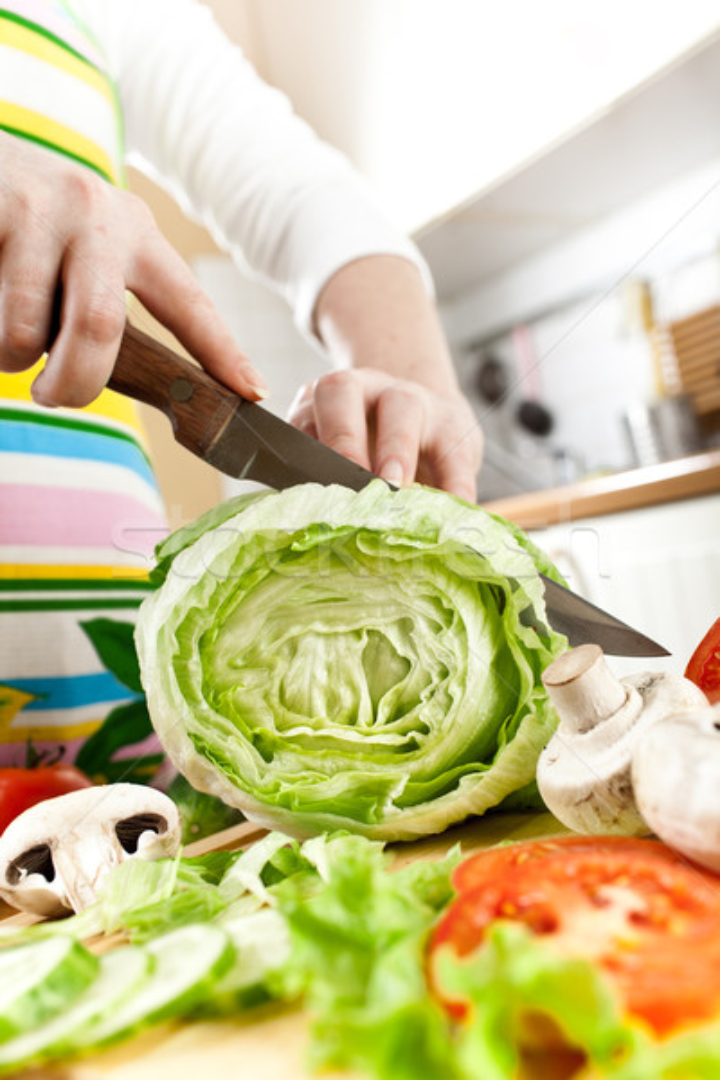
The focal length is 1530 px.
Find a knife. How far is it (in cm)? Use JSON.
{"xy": [303, 463], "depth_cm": 53.6}
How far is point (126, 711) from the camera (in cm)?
63.6
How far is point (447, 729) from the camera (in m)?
0.49
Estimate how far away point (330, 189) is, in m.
0.74
